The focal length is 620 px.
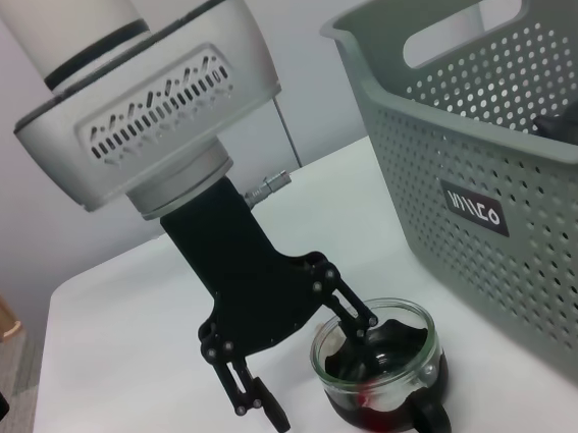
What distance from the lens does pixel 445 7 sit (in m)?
0.477

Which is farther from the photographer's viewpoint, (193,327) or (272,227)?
(272,227)

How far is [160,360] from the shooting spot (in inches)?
20.11

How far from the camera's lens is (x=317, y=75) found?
0.759 meters

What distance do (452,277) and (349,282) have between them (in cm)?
10.3

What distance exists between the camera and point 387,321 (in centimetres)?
38.1

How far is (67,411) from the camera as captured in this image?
499mm

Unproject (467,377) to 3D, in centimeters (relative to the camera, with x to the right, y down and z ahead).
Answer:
(10.8, 9.8, 37.3)

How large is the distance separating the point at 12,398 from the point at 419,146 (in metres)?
2.034

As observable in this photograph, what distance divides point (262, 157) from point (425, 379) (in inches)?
19.16

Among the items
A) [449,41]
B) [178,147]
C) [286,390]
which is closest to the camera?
[178,147]

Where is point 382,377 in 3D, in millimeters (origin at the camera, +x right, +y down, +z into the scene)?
(51, 87, 334)

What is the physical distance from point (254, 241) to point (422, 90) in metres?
0.238

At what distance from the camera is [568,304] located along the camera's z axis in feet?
0.974

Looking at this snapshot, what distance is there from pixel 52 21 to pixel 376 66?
0.845ft

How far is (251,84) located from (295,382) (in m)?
0.230

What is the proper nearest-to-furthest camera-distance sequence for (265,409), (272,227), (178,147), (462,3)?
(178,147), (265,409), (462,3), (272,227)

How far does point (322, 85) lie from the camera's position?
30.10 inches

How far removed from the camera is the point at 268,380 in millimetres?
439

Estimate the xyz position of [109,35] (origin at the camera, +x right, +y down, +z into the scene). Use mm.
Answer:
(-80, -81, 280)

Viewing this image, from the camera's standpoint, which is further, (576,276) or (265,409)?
(265,409)

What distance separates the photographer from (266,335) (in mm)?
341

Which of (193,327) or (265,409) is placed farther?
(193,327)
